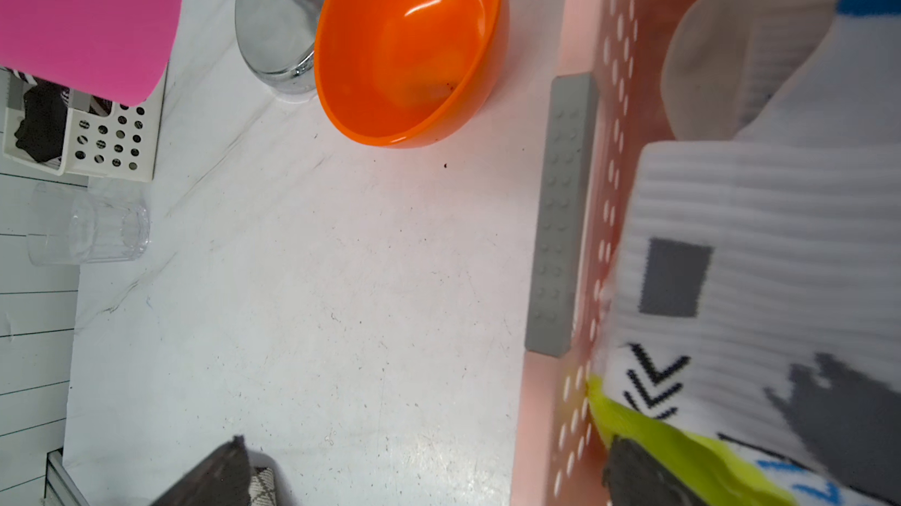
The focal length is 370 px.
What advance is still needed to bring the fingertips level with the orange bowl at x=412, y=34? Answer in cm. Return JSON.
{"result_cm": 18.6}
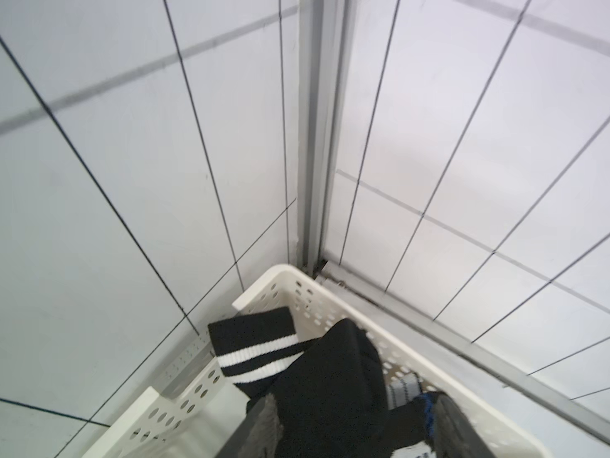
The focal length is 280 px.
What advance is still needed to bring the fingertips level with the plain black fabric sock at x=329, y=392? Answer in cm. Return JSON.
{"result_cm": 8.5}
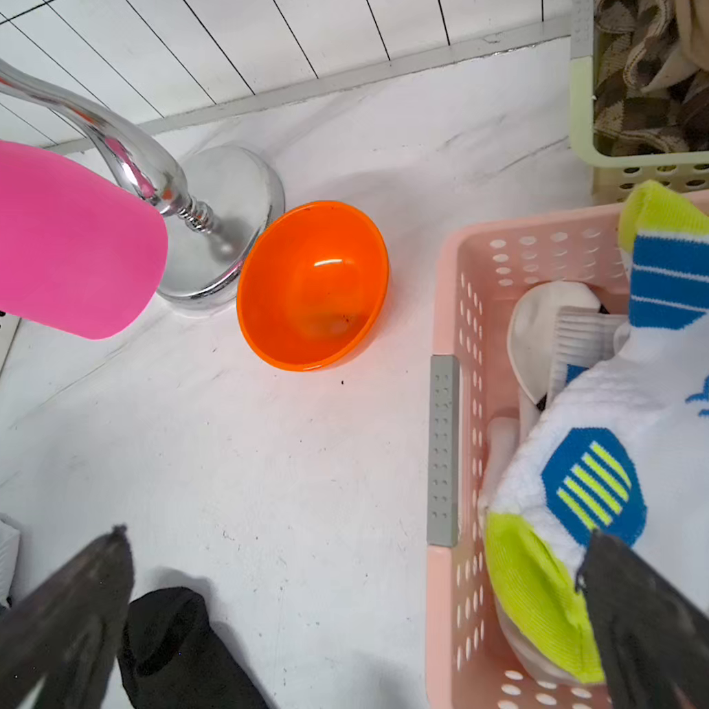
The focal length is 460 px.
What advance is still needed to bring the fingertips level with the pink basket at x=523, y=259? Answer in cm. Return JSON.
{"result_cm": 18.2}
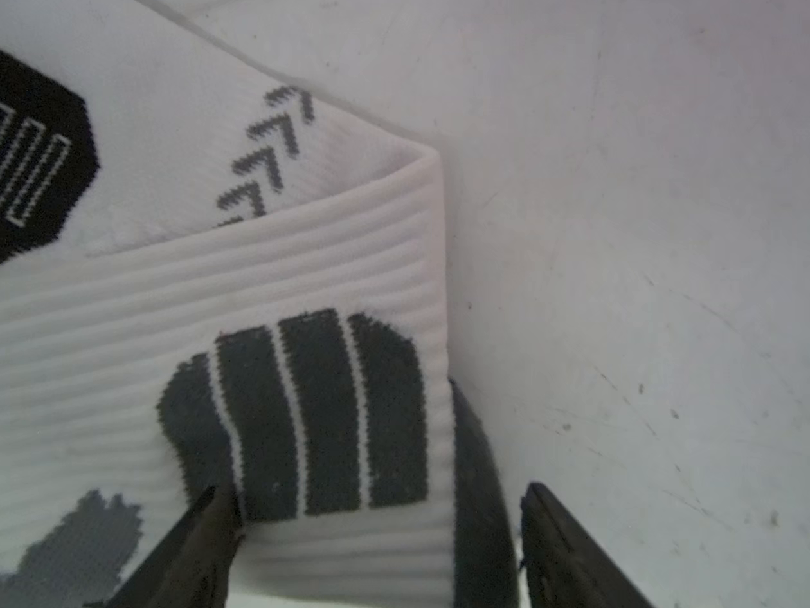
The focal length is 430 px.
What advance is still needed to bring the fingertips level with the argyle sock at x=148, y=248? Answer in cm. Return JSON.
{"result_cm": 2.8}
